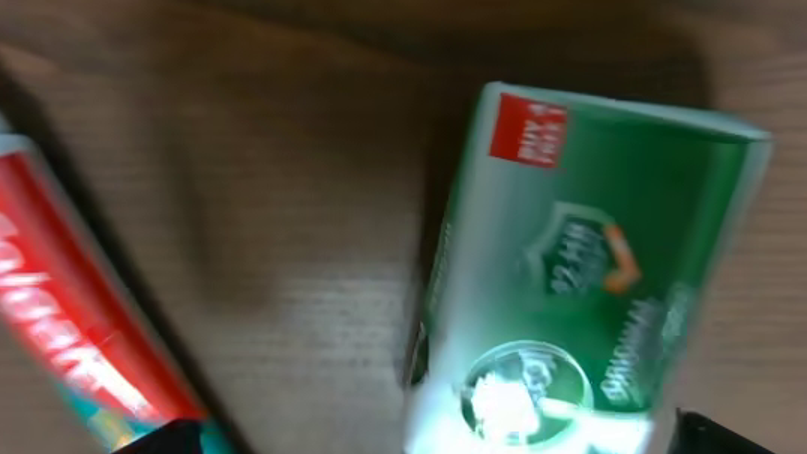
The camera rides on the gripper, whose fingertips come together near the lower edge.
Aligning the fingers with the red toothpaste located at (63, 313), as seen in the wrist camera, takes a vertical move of 1.7 cm up.
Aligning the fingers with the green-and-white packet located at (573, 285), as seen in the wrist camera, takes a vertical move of 2.8 cm up.
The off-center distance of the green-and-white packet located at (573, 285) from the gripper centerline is 2.9 cm right.
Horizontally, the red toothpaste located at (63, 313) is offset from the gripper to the left.
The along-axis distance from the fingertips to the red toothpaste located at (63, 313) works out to 2.0 cm.
